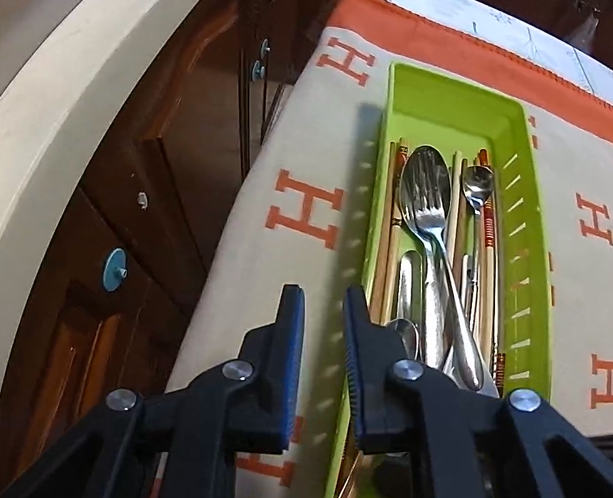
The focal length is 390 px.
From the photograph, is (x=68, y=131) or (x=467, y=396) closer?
(x=467, y=396)

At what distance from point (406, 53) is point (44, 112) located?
12.44 inches

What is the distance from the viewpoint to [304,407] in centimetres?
20.3

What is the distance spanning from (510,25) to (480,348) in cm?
43.6

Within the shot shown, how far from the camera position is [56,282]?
0.21 meters

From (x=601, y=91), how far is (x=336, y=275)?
1.543 feet

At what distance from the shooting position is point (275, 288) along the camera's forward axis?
226 mm

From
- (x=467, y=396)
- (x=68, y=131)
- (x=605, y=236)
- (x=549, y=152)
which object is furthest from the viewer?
(x=549, y=152)

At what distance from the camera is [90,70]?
0.16m

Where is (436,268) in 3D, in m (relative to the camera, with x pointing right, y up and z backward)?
(0.082, -0.014, -0.235)

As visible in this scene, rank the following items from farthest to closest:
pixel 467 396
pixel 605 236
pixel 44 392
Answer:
pixel 605 236
pixel 44 392
pixel 467 396

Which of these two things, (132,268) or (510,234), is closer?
(510,234)

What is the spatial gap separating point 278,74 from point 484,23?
47.9 centimetres

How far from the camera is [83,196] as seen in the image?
217 millimetres

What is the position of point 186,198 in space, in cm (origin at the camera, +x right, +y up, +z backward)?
(-14.1, 5.6, -43.2)

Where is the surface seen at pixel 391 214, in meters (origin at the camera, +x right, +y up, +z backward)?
(0.056, 0.022, -0.250)

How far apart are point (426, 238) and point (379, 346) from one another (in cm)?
16.3

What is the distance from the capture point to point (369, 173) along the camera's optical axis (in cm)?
26.6

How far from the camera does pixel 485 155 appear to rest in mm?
282

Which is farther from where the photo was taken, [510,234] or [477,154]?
[477,154]

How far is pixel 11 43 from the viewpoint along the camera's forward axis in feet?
0.47

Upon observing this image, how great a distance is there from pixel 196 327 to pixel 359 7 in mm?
332

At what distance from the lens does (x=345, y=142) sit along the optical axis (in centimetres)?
27.2
